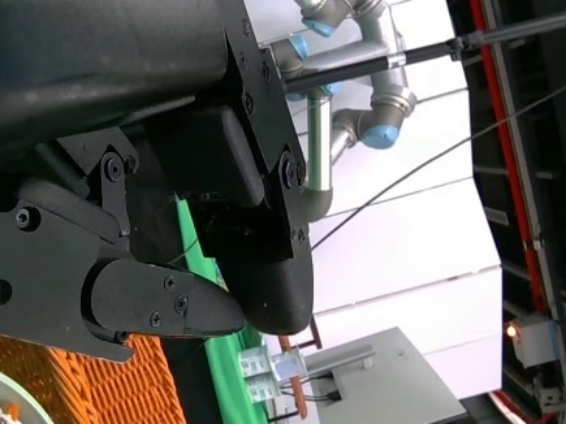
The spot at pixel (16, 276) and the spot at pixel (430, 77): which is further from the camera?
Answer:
the spot at pixel (430, 77)
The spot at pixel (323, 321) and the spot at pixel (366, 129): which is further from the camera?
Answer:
the spot at pixel (323, 321)
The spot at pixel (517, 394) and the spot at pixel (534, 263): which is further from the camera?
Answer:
the spot at pixel (517, 394)
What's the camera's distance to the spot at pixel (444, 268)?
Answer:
227 cm
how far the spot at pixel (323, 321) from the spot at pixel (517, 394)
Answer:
451 cm
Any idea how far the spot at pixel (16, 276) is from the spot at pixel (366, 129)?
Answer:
177 cm
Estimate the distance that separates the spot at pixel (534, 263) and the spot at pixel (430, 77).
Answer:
353 cm
